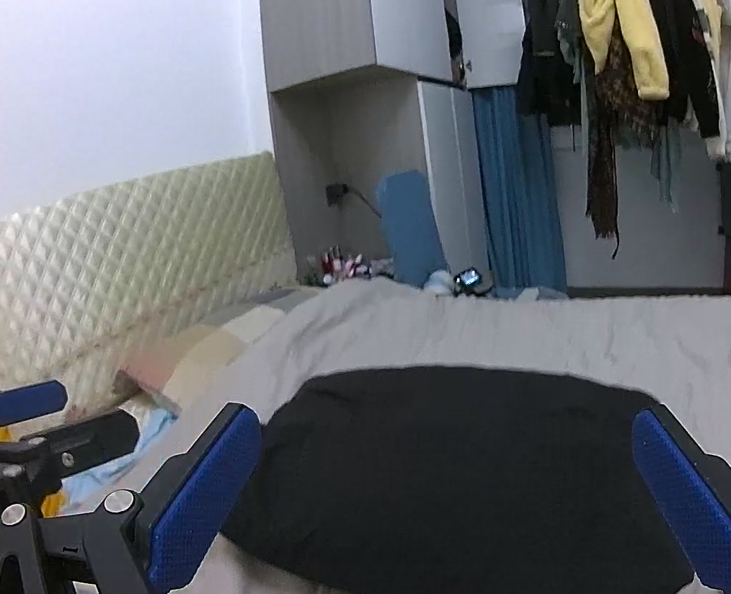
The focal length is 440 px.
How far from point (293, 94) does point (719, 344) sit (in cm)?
165.2

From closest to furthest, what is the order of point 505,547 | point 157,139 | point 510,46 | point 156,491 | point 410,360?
1. point 156,491
2. point 505,547
3. point 410,360
4. point 157,139
5. point 510,46

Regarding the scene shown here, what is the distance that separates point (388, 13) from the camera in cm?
133.2

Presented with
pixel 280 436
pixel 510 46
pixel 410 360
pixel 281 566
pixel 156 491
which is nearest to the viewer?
pixel 156 491

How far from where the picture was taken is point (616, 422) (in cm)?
42.2

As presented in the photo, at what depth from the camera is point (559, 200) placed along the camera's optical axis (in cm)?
229.1

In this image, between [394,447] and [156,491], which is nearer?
[156,491]

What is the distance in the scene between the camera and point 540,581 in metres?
0.30

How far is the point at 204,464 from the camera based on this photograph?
0.09m

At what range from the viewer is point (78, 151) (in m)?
0.99

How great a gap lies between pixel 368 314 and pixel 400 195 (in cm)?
50.2

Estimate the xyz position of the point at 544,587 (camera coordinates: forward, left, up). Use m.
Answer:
(0.297, -0.140, -0.252)

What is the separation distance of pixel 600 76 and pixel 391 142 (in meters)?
0.87

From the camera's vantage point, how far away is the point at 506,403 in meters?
0.46

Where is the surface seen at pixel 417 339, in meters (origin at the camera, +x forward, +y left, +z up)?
(1.041, -0.120, -0.101)

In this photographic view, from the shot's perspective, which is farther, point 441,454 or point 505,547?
point 441,454

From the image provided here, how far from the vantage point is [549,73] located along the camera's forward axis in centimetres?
164.5

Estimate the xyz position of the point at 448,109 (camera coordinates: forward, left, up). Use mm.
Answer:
(1874, -355, 854)

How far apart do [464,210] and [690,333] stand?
4.762 feet

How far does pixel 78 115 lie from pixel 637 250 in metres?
2.67

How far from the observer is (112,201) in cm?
101.9

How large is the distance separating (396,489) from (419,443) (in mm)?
58

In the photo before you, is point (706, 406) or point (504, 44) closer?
point (706, 406)
